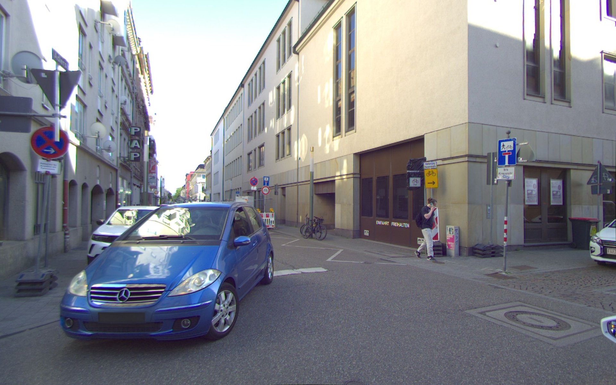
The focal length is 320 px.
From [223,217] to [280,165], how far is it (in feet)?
69.2

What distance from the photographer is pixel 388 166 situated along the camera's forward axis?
13963 mm

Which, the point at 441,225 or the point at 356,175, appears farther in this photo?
the point at 356,175

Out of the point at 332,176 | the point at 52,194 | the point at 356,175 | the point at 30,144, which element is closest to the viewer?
the point at 30,144

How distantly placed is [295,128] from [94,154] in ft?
41.2

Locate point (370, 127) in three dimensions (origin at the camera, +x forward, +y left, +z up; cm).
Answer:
(1433, -274, 293)

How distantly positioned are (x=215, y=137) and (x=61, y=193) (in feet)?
180

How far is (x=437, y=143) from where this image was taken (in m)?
10.7

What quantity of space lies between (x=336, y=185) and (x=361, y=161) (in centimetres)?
218

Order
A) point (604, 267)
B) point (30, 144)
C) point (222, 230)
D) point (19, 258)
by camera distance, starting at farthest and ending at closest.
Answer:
point (604, 267)
point (19, 258)
point (30, 144)
point (222, 230)

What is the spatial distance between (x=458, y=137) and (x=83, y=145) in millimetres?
13561

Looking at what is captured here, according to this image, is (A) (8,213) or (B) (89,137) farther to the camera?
(B) (89,137)

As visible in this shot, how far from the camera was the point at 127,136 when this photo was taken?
967 inches

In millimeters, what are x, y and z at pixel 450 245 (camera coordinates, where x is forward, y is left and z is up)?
(9979, -4435, -1551)

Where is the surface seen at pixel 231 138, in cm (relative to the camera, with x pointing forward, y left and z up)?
(4743, 1191, 810)

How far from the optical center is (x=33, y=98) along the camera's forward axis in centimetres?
792

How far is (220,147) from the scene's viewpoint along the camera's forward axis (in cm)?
5743

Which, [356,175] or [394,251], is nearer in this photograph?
[394,251]

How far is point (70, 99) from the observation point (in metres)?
10.9

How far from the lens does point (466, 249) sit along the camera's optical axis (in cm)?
970

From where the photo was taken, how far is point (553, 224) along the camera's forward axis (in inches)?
447

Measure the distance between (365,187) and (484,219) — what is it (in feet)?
22.7

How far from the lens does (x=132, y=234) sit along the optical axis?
4.23 m
